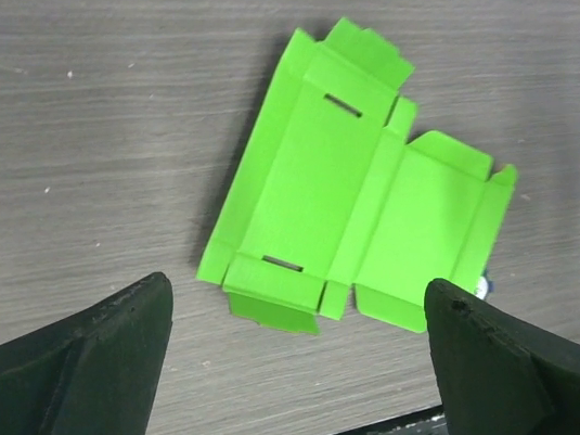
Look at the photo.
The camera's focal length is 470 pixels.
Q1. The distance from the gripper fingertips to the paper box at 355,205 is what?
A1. 216 millimetres

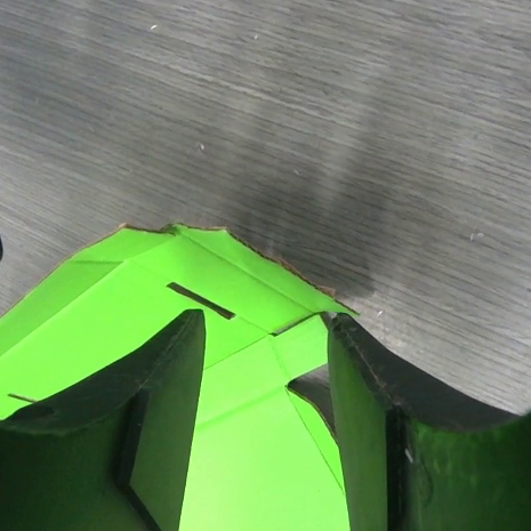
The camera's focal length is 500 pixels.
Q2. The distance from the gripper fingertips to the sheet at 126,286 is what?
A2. 63 millimetres

